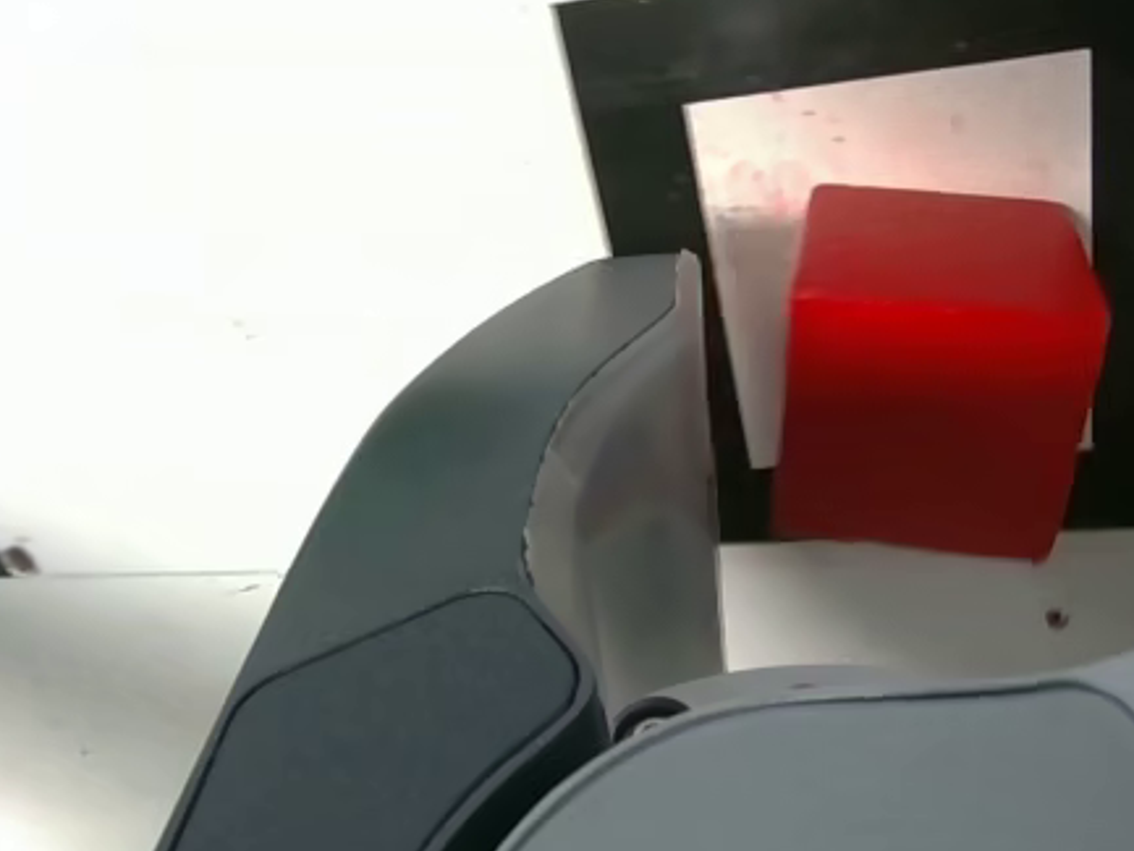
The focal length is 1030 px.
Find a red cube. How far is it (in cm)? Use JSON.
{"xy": [949, 318], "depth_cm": 13.0}
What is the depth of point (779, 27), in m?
0.16
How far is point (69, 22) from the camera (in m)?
0.17
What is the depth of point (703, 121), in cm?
16.5
